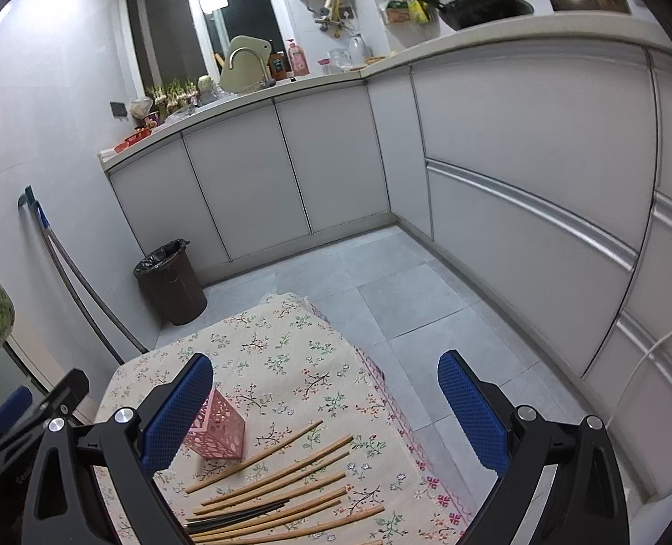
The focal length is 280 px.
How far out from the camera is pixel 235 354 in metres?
0.493

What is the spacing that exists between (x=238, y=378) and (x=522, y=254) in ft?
2.199

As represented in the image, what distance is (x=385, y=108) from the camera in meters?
0.966

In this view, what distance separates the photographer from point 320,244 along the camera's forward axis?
1358 mm

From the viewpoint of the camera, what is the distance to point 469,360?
66.8cm

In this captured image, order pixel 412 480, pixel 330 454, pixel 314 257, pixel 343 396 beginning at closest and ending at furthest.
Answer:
pixel 412 480
pixel 330 454
pixel 343 396
pixel 314 257

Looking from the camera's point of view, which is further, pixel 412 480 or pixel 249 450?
pixel 249 450

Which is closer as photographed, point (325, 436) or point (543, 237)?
point (325, 436)

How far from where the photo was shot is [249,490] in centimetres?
27.3

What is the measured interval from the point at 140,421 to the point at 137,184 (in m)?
1.283

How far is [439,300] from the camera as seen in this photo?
0.886 m

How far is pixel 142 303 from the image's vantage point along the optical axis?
99.2 centimetres

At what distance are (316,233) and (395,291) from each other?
521 mm

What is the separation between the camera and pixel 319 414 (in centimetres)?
36.5

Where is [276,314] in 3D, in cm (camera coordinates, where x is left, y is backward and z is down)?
(12.2, -56.1, 8.6)

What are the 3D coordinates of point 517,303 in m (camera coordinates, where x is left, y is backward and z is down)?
(-0.488, -0.634, 0.080)

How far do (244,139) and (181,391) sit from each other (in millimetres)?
1156
